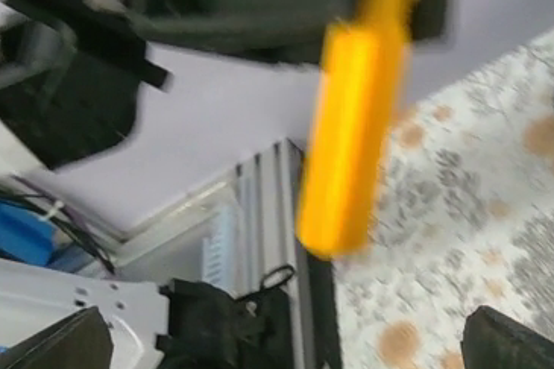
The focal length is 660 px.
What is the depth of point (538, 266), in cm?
50.8
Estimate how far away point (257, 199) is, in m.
0.764
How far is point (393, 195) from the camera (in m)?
0.638
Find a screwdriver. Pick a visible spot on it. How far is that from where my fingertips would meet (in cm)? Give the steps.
Where the fingertips would meet: pixel (285, 319), depth ≈ 14.9 cm
Screwdriver: pixel (365, 41), depth ≈ 13.8 cm
Ahead = object depth - fingertip depth = 13.8 - 14.9 = -1.1 cm
Right of the fingertips ≈ 1.7 cm
Down from the fingertips ≈ -6.0 cm
Straight-line distance = sqrt(ahead^2 + right^2 + down^2) = sqrt((-1.1)^2 + 1.7^2 + (-6.0)^2) = 6.3 cm
